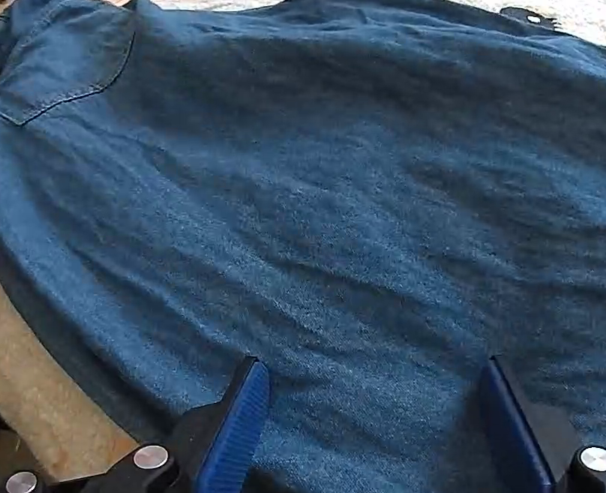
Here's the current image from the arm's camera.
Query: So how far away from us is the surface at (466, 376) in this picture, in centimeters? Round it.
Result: The depth is 11 cm.
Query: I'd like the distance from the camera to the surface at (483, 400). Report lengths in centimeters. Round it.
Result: Looks like 10 cm.
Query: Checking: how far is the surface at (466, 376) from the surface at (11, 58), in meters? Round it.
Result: Best guess: 0.31 m.
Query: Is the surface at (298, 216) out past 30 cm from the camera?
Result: no
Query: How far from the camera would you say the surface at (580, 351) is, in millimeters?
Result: Roughly 102 mm from the viewpoint.
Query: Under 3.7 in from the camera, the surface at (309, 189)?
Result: no
